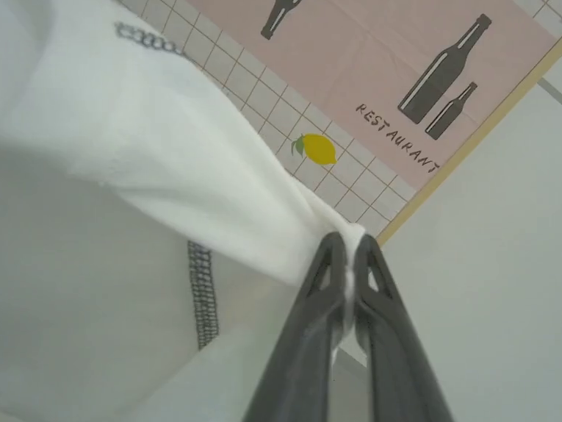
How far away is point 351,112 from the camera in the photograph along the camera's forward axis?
2.004 feet

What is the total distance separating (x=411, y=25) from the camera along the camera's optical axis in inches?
20.99

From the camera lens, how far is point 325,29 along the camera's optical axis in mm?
583

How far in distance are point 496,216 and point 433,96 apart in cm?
34.7

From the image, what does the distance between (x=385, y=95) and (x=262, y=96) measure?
219 mm

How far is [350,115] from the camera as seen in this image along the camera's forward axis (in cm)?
61.3

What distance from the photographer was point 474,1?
49.2 cm

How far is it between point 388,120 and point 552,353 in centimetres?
71.5

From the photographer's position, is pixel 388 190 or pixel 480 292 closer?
pixel 388 190

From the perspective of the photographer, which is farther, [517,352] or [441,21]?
[517,352]

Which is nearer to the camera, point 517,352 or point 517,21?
point 517,21

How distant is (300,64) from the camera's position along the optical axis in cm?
61.6

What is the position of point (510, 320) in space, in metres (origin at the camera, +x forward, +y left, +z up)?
(0.795, -0.550, -0.264)

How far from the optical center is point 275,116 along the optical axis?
0.663 m

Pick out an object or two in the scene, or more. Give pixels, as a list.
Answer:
- garment (87, 241)

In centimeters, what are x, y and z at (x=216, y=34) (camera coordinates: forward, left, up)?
(65.1, 11.1, 30.9)

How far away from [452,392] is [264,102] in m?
0.880

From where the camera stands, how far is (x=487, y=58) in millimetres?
509
